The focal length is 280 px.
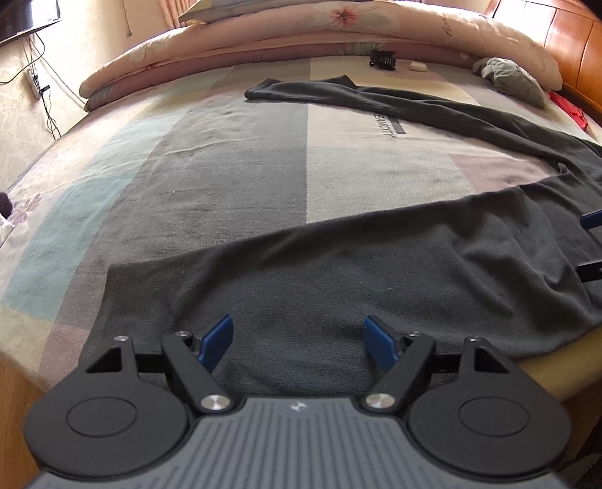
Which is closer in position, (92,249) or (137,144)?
(92,249)

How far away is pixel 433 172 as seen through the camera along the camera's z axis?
26.5 centimetres

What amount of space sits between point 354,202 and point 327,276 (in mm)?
82

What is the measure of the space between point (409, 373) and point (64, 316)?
27.9 centimetres

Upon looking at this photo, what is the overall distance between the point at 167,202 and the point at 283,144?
5.98 inches

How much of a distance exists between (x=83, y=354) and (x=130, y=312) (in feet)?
0.192

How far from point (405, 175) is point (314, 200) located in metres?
0.101

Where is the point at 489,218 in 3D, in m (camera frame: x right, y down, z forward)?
(0.167, -0.031, 0.202)

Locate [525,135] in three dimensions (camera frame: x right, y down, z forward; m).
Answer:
(0.370, -0.193, 0.312)

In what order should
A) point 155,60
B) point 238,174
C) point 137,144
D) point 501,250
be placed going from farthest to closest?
1. point 155,60
2. point 137,144
3. point 238,174
4. point 501,250

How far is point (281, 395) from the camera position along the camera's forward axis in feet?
0.469

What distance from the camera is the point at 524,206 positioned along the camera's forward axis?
0.208m

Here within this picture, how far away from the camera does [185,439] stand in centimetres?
4.6

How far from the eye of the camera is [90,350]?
163 mm

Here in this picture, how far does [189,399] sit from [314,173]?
24.6 centimetres

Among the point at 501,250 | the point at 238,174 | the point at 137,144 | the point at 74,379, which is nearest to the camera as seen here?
the point at 74,379

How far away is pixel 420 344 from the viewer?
9.1 cm

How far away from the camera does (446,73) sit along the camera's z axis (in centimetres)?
57.9

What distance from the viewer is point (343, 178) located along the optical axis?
0.264 metres

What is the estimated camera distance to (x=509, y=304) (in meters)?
0.157

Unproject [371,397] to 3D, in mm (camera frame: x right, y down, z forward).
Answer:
(19, 37, 63)

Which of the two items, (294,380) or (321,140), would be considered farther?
(321,140)

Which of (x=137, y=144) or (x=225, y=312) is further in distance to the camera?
(x=137, y=144)
